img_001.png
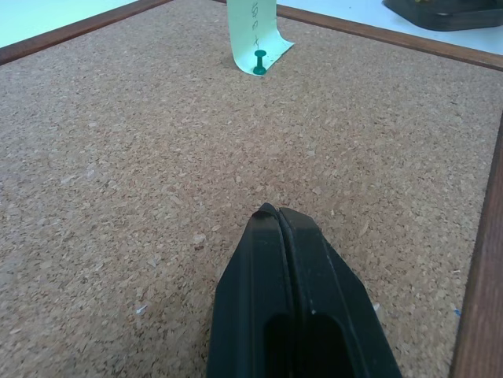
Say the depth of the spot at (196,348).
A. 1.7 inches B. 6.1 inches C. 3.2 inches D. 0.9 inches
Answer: C
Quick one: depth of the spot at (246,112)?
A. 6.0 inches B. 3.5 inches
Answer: A
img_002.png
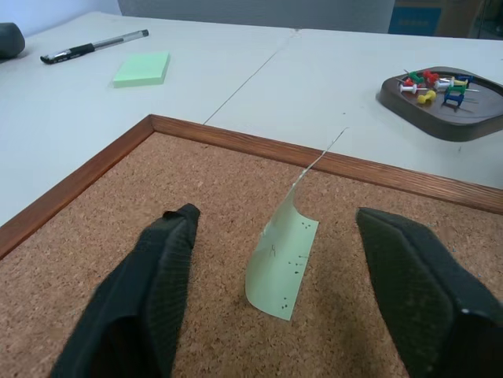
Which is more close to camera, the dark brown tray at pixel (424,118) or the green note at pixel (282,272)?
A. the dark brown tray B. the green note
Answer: B
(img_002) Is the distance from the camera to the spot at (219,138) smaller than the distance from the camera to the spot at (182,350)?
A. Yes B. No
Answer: B
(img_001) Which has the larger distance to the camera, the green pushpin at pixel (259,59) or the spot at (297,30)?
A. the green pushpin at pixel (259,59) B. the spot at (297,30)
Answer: B
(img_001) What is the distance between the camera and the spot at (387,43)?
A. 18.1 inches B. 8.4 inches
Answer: B
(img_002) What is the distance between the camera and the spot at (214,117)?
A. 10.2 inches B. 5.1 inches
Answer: A
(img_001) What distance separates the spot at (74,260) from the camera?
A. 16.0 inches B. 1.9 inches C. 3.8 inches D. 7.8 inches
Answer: C
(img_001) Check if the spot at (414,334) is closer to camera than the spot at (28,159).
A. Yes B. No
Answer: A
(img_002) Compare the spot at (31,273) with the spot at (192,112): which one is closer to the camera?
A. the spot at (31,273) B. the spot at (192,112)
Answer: A
